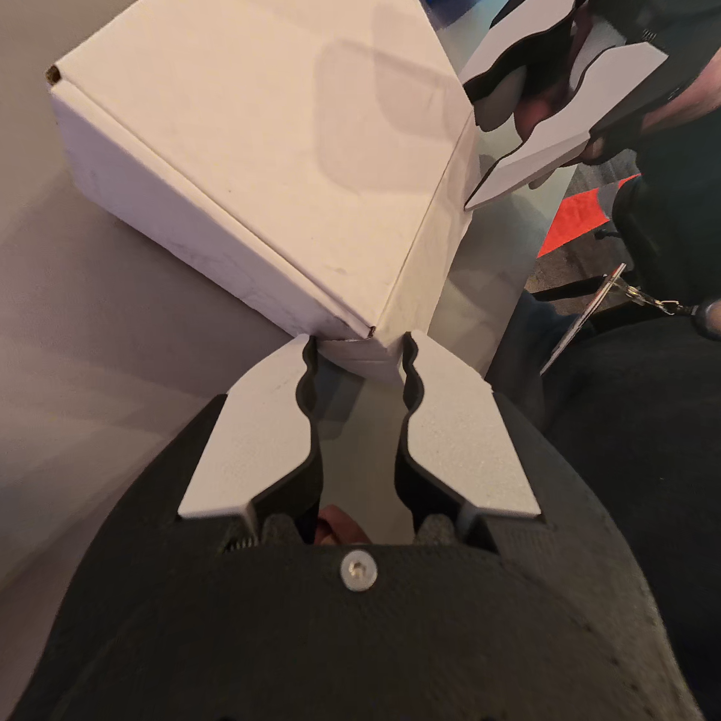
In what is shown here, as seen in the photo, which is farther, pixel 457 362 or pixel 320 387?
pixel 320 387

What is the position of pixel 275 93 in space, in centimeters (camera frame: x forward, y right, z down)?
(10.1, -2.8, -8.9)

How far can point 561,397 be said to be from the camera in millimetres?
238

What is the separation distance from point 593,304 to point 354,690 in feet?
0.850

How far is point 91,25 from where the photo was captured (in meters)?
0.125

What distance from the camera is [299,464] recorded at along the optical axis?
0.230ft

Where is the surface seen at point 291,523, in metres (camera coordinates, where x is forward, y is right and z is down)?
(0.059, -0.013, 0.032)

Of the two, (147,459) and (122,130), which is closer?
(122,130)

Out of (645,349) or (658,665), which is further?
(645,349)

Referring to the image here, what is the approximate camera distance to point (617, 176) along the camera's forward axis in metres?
2.190

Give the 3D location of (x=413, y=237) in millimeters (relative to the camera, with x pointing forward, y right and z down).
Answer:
(134, 24, -54)

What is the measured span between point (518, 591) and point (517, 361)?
0.243m

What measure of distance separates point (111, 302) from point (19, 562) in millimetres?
97

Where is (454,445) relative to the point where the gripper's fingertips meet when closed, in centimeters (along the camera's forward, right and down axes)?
(-6.8, 2.3, 3.2)

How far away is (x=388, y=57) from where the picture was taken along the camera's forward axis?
0.426ft

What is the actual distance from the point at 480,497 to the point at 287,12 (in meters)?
0.162

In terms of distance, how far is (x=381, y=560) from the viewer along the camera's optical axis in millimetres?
50

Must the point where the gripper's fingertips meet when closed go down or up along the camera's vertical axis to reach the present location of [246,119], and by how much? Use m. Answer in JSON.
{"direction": "up", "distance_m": 0.065}

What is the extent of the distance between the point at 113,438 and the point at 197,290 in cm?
7.0

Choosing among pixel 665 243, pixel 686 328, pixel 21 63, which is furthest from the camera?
pixel 665 243

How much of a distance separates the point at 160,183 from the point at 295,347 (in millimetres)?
63

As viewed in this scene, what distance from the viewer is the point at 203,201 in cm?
8.9

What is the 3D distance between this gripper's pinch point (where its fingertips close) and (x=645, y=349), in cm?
23.5

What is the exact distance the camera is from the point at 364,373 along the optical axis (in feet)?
0.525

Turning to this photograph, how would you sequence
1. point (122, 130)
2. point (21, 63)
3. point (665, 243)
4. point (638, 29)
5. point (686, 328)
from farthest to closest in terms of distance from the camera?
1. point (665, 243)
2. point (686, 328)
3. point (638, 29)
4. point (21, 63)
5. point (122, 130)

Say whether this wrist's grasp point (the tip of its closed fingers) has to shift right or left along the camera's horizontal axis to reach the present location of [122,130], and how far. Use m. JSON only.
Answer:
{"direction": "left", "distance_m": 0.063}

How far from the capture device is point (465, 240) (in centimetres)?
24.2
